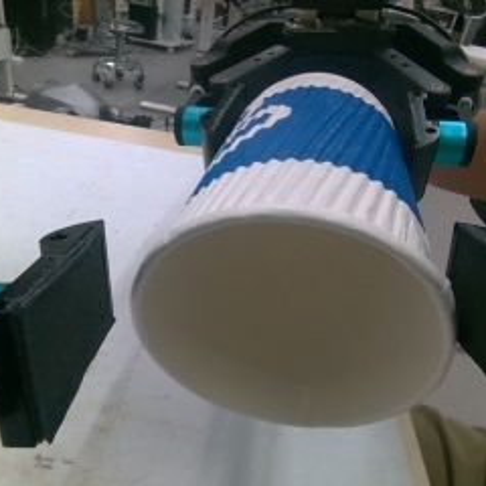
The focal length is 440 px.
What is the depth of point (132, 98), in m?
2.834
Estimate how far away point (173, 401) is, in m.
0.219
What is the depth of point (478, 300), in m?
0.087
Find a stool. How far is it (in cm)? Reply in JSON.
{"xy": [112, 65], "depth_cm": 318.7}
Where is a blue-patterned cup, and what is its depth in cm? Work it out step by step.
Location: (292, 290)
Opposite edges: (199, 185), (449, 357)
Size in pixels = √((449 - 199)² + (357 - 185)²) = 303 px
Real size ≈ 6.6 cm
Distance = focal length · real size / size in pixels = 440 · 6.6 / 303 = 9.6 cm
